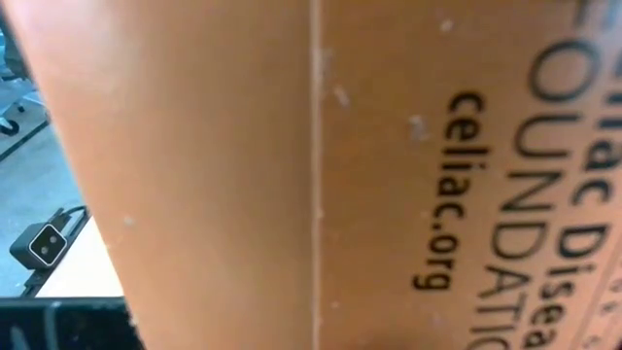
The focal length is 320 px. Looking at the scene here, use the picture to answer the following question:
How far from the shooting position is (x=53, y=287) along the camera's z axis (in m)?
0.40

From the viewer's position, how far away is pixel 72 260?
430 mm

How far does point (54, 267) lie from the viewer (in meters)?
0.42

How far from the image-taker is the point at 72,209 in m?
0.49

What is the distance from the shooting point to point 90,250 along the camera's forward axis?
442 mm

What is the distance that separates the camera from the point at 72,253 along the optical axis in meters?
0.44

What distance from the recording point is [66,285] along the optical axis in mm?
400

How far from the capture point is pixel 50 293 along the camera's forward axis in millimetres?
392
